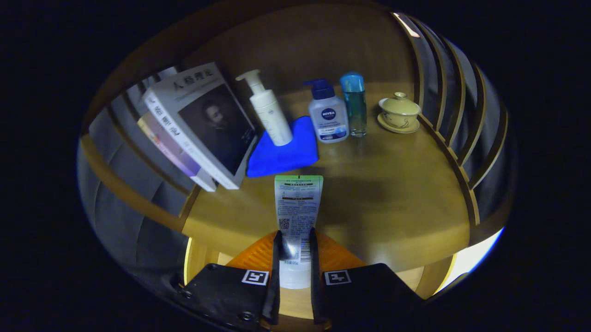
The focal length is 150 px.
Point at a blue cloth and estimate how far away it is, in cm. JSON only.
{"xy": [274, 159], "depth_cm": 26.4}
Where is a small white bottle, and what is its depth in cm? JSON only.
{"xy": [263, 100], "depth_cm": 22.1}
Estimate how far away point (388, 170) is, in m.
0.203
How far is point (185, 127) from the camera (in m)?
0.162
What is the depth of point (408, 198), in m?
0.164
